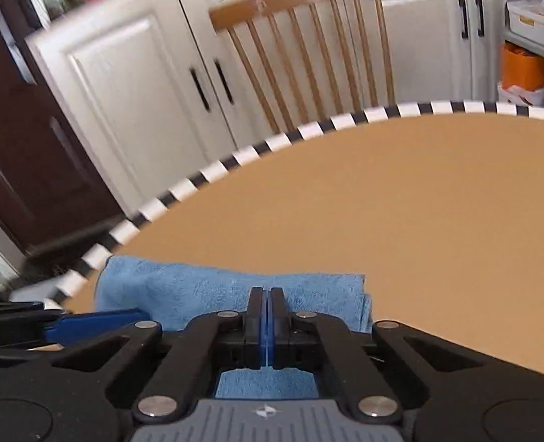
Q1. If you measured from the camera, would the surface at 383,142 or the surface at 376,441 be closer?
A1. surface at 376,441

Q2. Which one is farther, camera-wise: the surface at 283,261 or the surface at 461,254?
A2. surface at 283,261

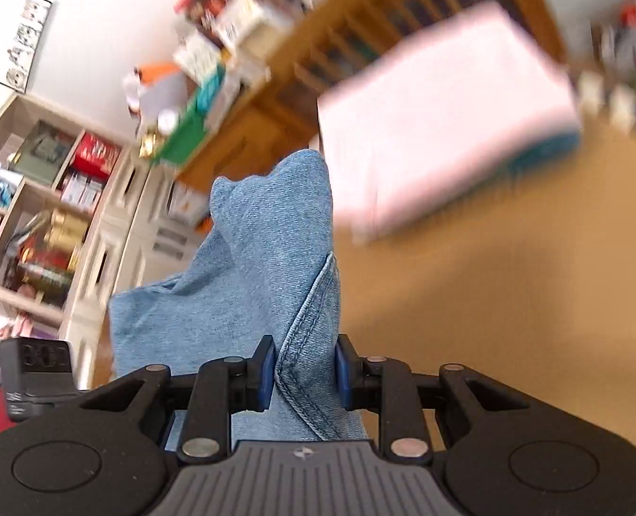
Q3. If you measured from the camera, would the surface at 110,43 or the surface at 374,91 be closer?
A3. surface at 374,91

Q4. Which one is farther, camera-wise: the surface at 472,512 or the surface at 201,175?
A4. surface at 201,175

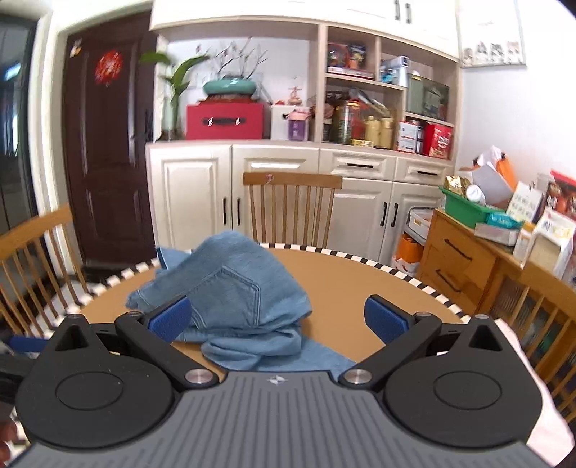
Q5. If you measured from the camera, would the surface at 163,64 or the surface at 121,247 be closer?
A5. surface at 163,64

